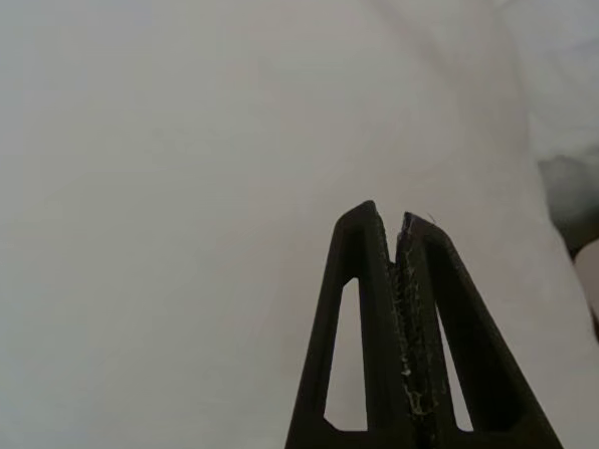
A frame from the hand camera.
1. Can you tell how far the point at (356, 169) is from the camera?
10.6 in
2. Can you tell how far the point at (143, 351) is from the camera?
10.4 in
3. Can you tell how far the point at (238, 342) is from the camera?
10.1 in
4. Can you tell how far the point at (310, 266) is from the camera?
10.2 in
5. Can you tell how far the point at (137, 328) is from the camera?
10.5 in
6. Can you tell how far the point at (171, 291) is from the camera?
10.5 in
